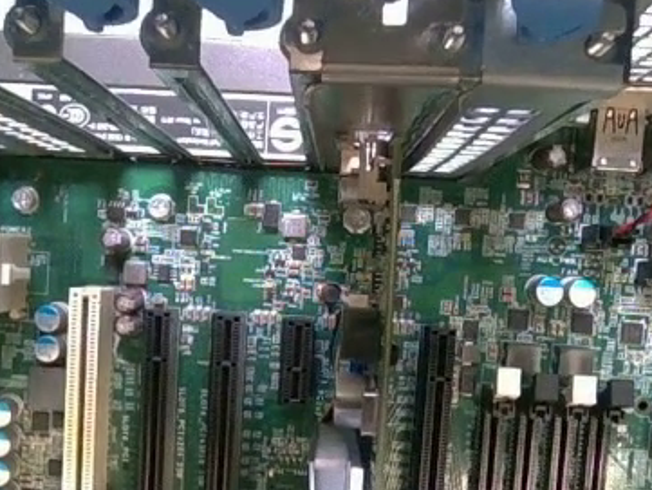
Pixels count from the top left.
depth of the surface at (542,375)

195 mm

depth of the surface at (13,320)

210 mm

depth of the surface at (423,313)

212 mm

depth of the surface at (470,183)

213 mm

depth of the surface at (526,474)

208 mm

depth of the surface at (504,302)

212 mm

